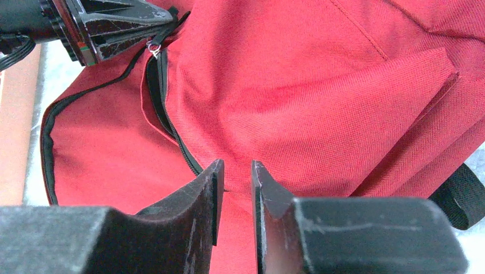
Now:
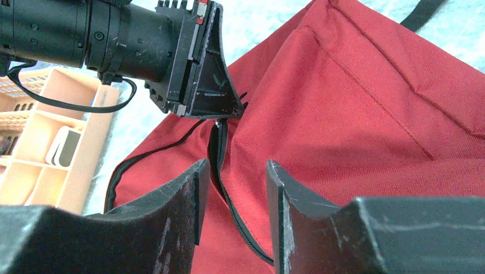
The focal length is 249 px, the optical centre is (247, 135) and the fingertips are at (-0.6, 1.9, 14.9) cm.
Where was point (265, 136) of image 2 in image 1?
[210, 59]
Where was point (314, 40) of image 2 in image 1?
out of view
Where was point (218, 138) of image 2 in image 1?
[157, 69]
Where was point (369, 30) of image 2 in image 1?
out of view
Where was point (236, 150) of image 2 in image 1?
[180, 80]
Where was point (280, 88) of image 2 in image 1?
[220, 2]
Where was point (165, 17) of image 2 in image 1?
out of view
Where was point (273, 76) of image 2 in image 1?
out of view
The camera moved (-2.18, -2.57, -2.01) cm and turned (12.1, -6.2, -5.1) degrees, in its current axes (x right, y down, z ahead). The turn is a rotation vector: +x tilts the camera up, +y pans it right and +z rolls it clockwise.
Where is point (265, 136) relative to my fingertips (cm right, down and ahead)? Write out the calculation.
Match in image 1: (210, 59)
Lens distortion: small
With the camera's turn undone = (210, 59) rotated by (-12.1, 6.2, 5.1) degrees = (242, 113)
Parallax in x = 242 - 265 = -23 px
Pixels from centre = 242 - 247 = -5 px
Depth = (focal length * move right - pixels from centre * move ahead) / parallax = (249 * (-2.18) - (-5) * (-2.01)) / (-23) = (-542.82 - 10.05) / (-23) = -552.87 / (-23) = 24.0 cm
Right of the camera = (x - centre x) * depth / focal length = (265 - 247) * 24.0 / 249 = 1.7 cm
Down from the camera = (y - centre y) * depth / focal length = (136 - 135) * 24.0 / 249 = 0.1 cm
Offset = (right, down, depth) - fingertips = (1.7, 0.1, 24.0) - (-0.6, 1.9, 14.9) = (2.3, -1.8, 9.1) cm
Would closing now pinch that exact spot? no
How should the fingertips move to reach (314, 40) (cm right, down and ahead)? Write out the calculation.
Match in image 1: out of view, so can't triangulate
Depth: about 25.4 cm
Right of the camera: about 7.0 cm
Down from the camera: about -9.8 cm
Offset = (right, down, depth) - fingertips = (7.0, -9.8, 25.4) - (-0.6, 1.9, 14.9) = (7.6, -11.7, 10.5) cm
Would closing now pinch that exact spot? no
